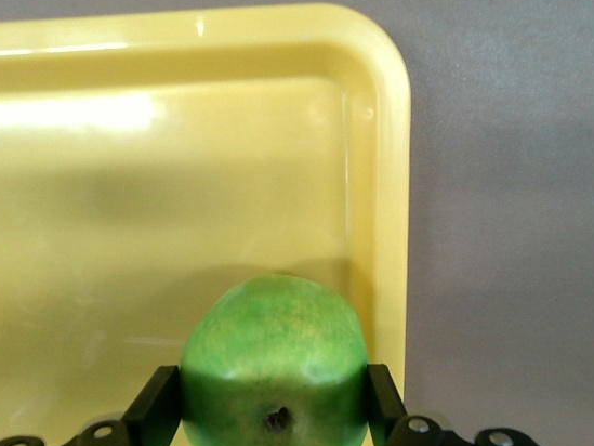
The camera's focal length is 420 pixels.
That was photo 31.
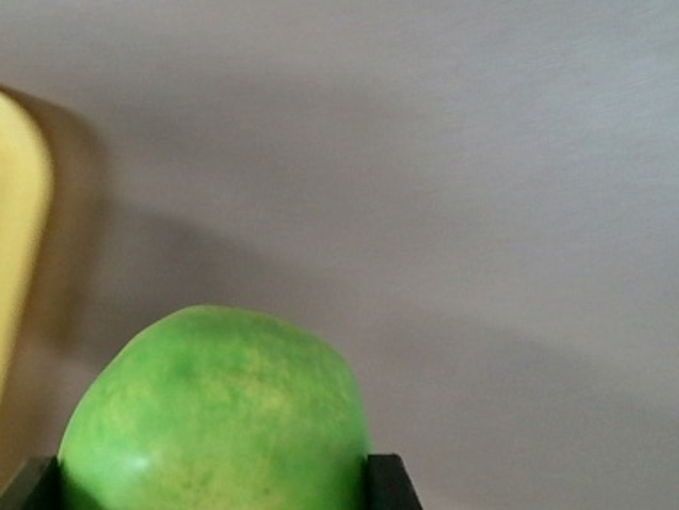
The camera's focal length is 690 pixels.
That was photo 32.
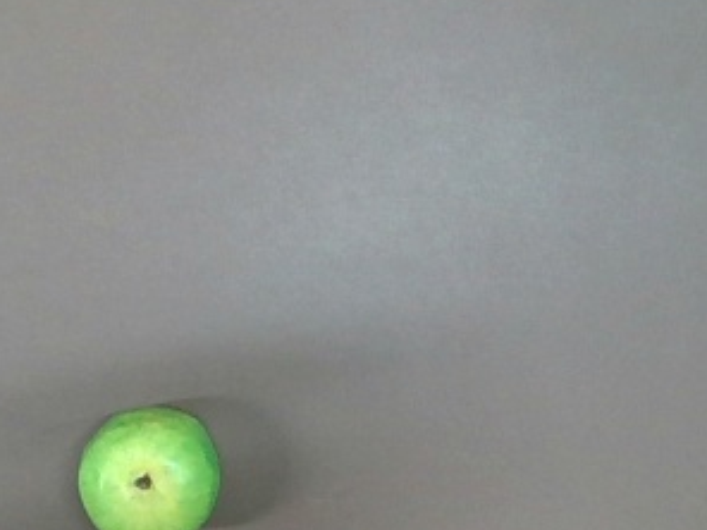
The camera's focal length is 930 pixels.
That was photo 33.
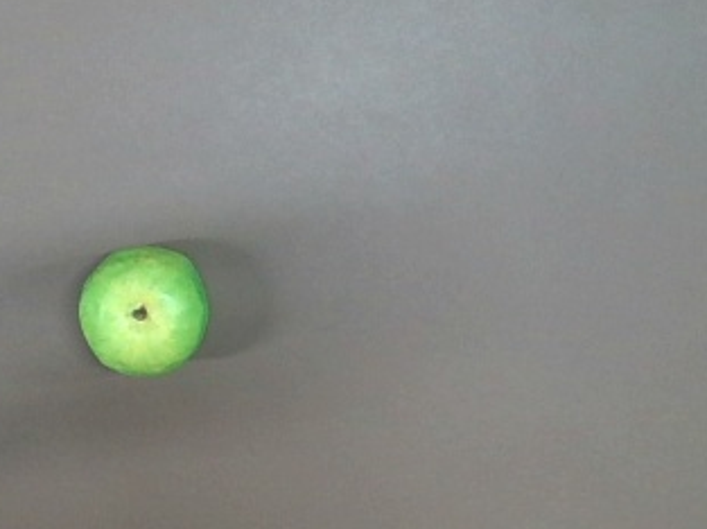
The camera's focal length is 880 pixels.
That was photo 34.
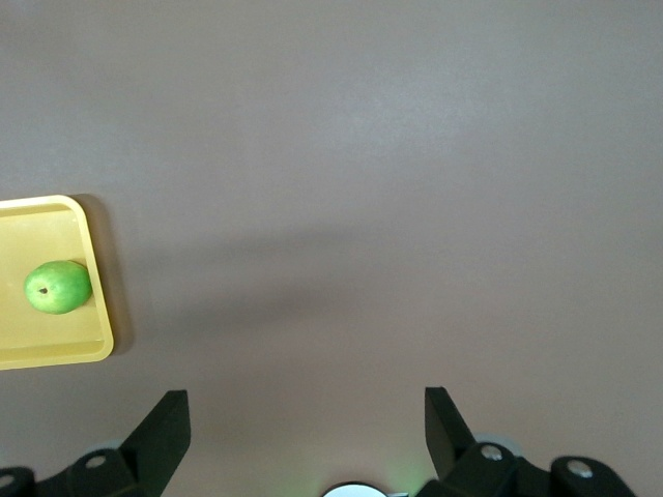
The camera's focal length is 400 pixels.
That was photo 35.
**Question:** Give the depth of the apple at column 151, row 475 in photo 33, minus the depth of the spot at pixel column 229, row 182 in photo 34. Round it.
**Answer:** -0.08 metres

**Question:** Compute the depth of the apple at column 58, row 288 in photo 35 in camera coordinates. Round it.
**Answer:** about 0.56 metres

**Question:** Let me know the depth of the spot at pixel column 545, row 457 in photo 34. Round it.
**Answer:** about 0.60 metres

